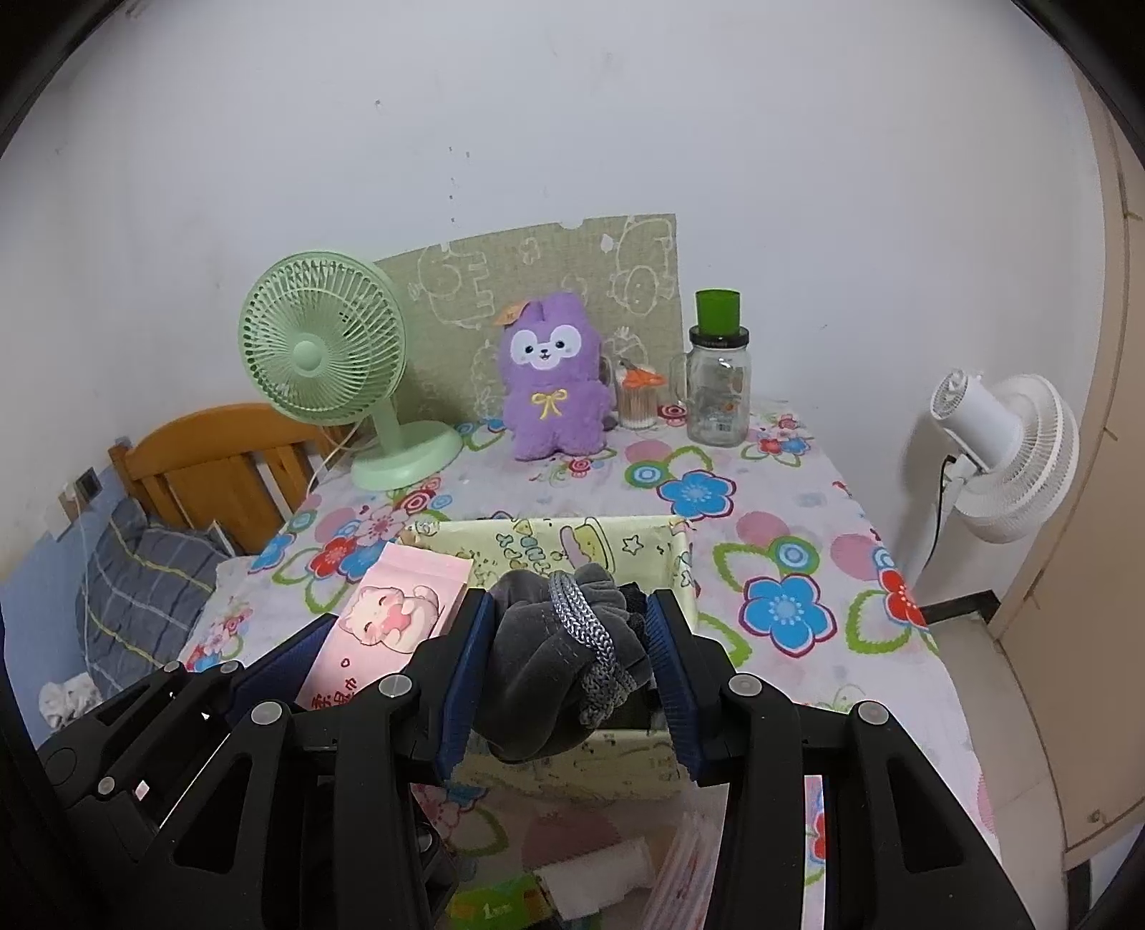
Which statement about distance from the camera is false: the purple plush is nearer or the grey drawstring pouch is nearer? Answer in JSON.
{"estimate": "the purple plush is nearer"}
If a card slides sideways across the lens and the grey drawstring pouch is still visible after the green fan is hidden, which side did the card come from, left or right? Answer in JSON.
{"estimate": "left"}
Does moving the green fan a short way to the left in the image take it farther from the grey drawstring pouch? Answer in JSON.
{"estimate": "yes"}
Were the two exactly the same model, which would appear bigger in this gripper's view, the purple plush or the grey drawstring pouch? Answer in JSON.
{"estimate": "the grey drawstring pouch"}
